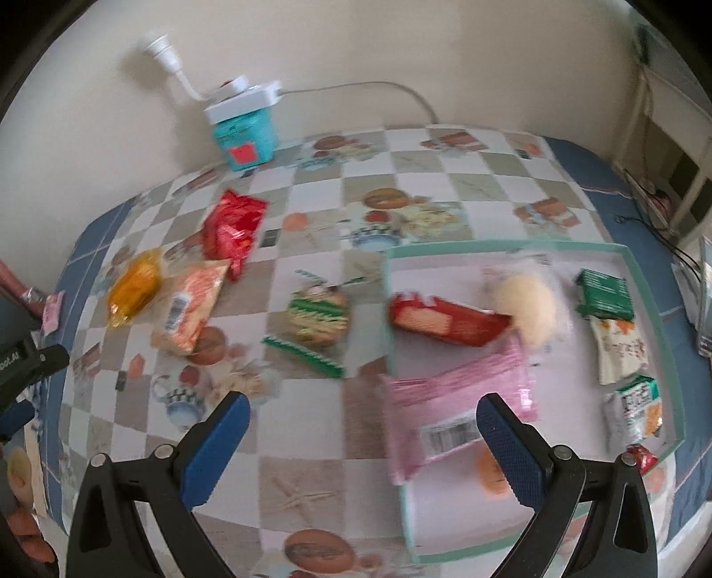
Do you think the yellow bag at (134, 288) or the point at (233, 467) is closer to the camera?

The point at (233, 467) sits closer.

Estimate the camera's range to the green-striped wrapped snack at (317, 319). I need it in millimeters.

The green-striped wrapped snack at (317, 319) sits about 201 millimeters away.

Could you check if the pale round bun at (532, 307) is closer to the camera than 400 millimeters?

yes

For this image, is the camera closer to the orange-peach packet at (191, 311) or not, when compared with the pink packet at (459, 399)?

no

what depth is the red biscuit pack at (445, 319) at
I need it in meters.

About 0.166 meters from the camera.

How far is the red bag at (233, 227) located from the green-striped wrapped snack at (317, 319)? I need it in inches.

Around 5.3 inches.

